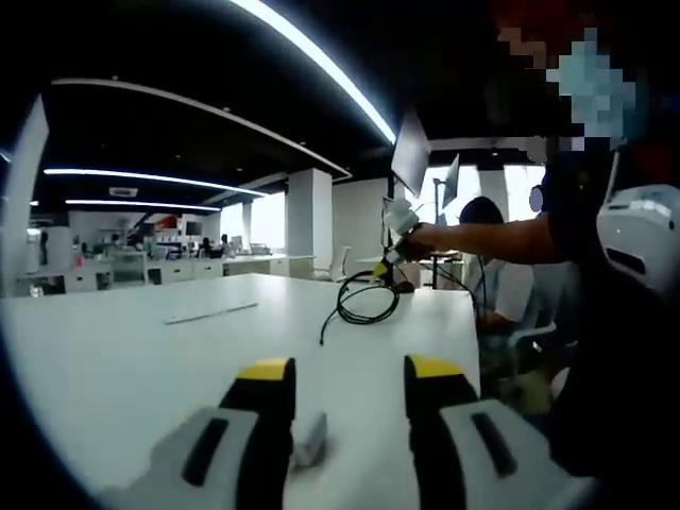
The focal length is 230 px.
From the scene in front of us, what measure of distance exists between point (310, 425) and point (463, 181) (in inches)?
204.15

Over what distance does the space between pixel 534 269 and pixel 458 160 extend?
1047mm

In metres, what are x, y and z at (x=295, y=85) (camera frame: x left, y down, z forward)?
(0.596, -2.061, 2.102)

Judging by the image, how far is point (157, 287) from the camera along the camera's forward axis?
2.408 feet

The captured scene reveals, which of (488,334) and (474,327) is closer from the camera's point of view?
(474,327)

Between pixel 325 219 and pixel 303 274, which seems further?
pixel 325 219

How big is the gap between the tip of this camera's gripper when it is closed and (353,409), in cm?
13.4

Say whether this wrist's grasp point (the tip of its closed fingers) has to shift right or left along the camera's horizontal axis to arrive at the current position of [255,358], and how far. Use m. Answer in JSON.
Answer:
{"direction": "left", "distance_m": 0.136}

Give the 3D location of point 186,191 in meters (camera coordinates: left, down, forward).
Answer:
(4.570, -1.838, 5.102)

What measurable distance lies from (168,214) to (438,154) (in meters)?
7.528

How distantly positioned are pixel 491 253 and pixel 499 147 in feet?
14.585

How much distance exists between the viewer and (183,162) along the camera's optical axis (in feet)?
10.915

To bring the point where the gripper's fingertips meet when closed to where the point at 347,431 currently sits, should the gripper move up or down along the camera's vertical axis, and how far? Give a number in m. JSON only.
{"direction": "down", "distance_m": 0.113}

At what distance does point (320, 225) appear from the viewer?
15.518ft

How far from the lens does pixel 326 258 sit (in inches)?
193.59

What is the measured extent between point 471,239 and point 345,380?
0.390 metres

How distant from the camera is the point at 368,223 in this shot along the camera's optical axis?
17.954ft

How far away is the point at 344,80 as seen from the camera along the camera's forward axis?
172.5 centimetres

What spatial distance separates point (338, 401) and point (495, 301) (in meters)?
0.805

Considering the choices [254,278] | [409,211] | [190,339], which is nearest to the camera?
[190,339]

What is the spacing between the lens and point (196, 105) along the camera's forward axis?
5.939 ft

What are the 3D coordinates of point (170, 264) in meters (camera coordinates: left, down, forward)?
(1.882, 0.091, 1.884)

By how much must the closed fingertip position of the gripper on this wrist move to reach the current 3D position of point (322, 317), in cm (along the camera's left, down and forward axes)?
(5.2, 9.7, 39.8)

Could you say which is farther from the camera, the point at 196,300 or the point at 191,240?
the point at 191,240

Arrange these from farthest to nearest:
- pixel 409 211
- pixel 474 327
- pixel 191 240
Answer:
pixel 191 240, pixel 409 211, pixel 474 327

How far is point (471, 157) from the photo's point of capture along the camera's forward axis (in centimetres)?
385.8

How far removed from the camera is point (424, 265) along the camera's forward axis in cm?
215.9
